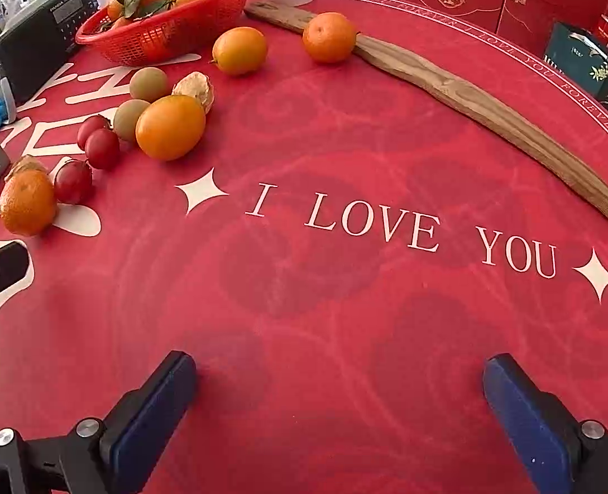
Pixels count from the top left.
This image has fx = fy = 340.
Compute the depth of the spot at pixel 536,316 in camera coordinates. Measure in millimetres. Roughly 110 mm from the viewpoint.
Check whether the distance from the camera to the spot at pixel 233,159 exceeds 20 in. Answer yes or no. No
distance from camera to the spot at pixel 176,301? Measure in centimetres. Around 12.8 cm.
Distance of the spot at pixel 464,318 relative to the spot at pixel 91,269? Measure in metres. Estimated: 0.161 m.
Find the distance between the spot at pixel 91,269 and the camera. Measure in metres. Close to 0.139 m.
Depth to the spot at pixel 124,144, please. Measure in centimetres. Looks like 18.3 cm.
